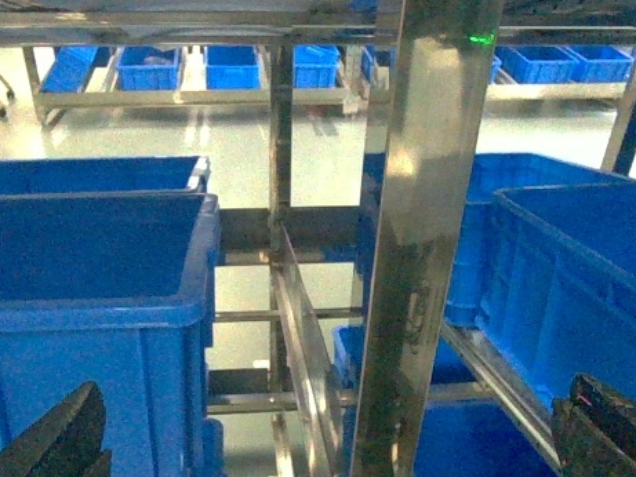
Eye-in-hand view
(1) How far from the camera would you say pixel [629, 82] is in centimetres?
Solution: 106.3 cm
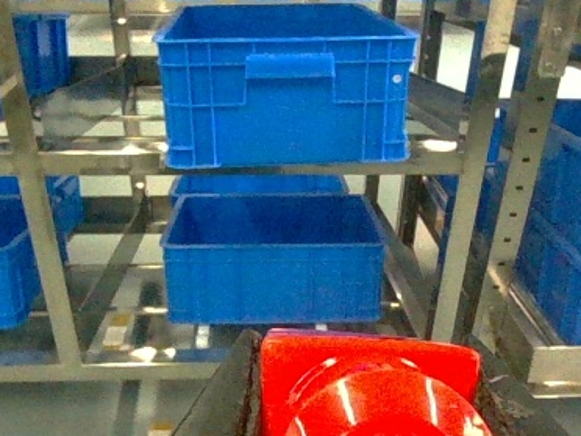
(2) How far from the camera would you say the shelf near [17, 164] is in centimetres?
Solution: 89.6 cm
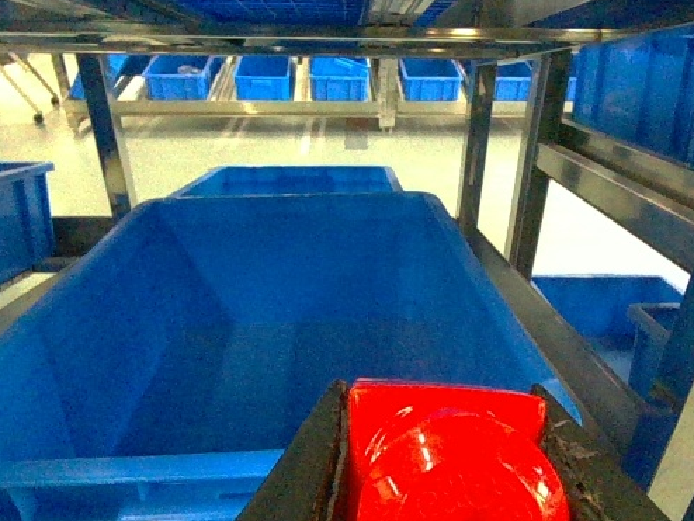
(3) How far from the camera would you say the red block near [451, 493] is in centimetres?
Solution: 6.7 cm
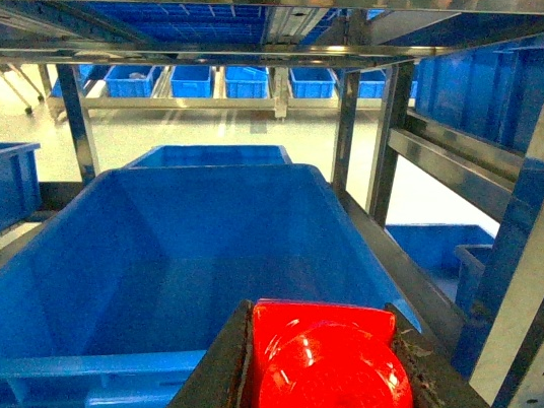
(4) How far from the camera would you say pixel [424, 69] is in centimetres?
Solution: 100.7 cm
